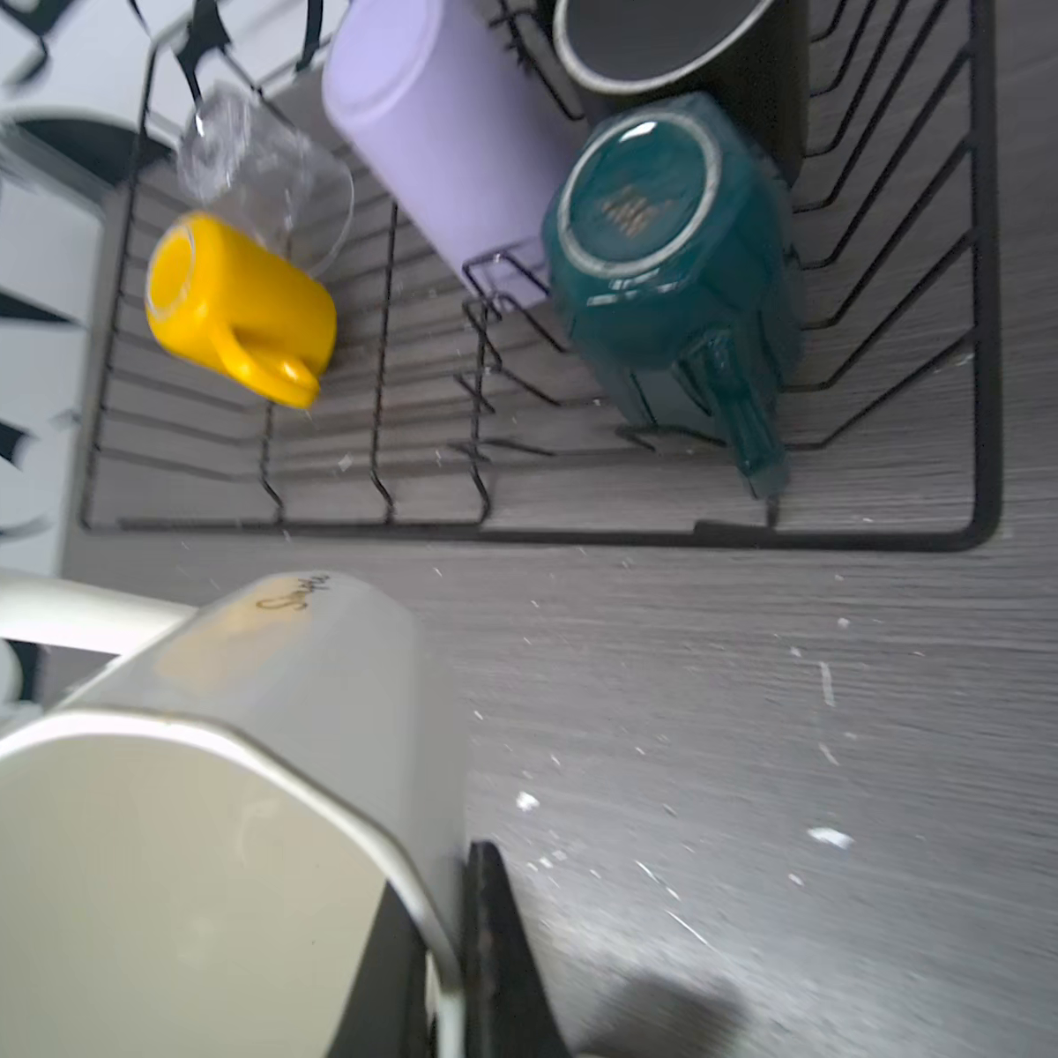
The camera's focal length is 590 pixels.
### As a diptych made by cutting this image in two, which panel shows the yellow mug, left or right?
(A) left (B) right
A

### If the gripper is at the image centre, which way, right or left, must it move in the image to get away from the yellow mug?
(A) left (B) right
B

